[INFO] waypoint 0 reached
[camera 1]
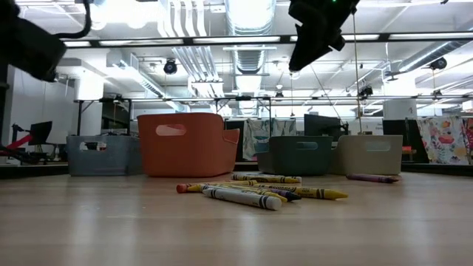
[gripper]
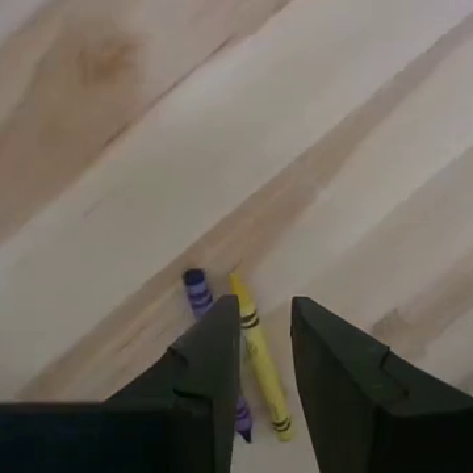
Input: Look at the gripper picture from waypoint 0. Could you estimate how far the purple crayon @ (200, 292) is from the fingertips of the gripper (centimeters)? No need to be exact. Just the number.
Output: 5
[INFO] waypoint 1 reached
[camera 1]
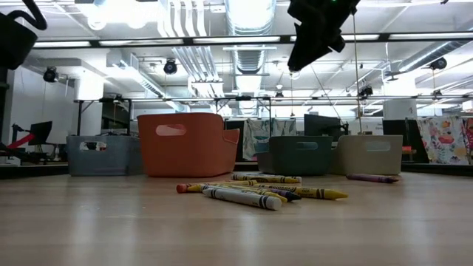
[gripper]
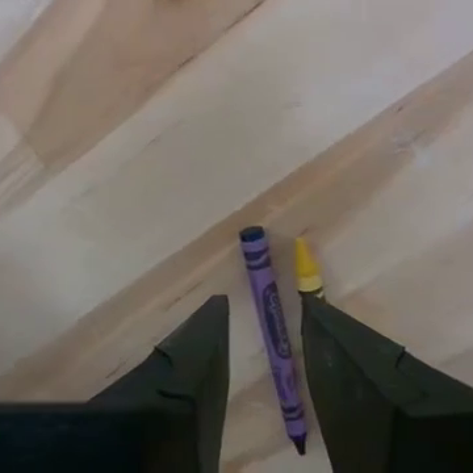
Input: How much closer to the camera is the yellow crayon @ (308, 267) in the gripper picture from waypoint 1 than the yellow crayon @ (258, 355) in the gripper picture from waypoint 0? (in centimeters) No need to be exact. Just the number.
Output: 4
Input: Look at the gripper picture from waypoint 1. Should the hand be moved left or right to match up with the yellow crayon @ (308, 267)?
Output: right
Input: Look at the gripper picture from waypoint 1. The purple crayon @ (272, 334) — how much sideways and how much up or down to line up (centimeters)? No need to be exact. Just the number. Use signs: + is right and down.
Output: [+0, +2]
